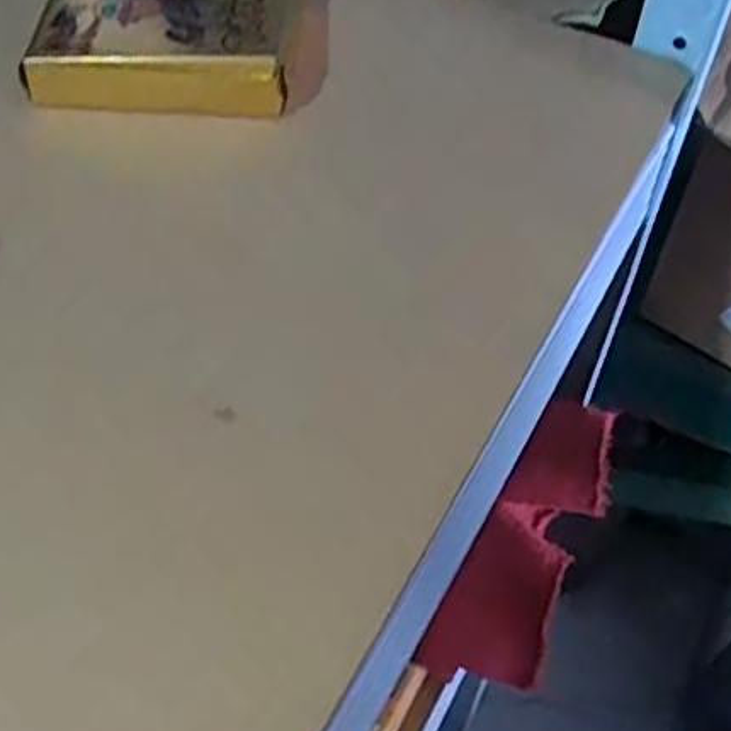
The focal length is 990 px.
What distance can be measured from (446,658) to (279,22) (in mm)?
282

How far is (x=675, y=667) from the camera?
100.7cm

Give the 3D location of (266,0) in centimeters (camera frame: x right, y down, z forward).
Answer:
(-3.7, -13.5, 37.3)

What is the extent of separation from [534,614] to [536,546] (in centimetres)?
3.3

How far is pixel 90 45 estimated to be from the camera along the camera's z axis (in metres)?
0.35

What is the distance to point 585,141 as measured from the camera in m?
0.38

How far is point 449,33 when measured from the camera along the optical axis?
0.41 m

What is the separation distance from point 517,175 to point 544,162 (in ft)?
0.04

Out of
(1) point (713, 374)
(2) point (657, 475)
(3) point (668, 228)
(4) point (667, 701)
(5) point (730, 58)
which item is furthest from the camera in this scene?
(4) point (667, 701)

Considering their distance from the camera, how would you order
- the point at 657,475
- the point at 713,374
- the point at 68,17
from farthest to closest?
1. the point at 657,475
2. the point at 713,374
3. the point at 68,17

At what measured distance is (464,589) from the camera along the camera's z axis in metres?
0.45

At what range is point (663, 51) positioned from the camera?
1.282 ft

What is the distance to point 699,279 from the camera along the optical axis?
0.56 metres

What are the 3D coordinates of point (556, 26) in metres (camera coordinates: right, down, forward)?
(0.074, -0.131, 0.394)

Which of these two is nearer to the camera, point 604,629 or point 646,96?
point 646,96

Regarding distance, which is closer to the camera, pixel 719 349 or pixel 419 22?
pixel 419 22

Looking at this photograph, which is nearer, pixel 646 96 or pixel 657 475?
pixel 646 96

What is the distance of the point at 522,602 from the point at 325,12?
27.2cm

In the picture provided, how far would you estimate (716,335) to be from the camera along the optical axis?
0.58m

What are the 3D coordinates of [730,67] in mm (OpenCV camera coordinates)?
(145, -118, 406)

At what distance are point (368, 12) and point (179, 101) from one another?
9.3 centimetres

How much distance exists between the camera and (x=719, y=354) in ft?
1.94

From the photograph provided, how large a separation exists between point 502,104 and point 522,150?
0.069 feet
